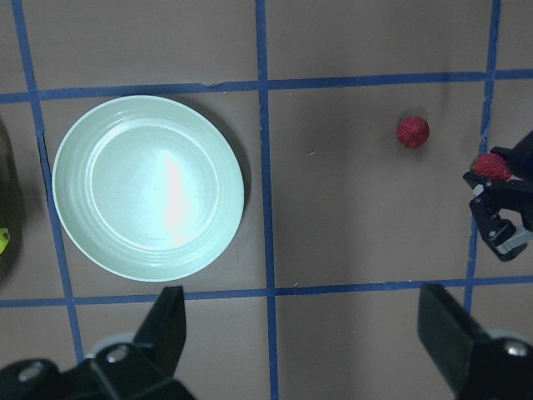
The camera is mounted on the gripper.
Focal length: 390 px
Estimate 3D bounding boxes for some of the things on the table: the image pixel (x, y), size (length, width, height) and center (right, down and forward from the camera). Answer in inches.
1. white plate: [146, 187], [7.7, 7.6, 0.9], [-4.9, -0.4, 16.8] in

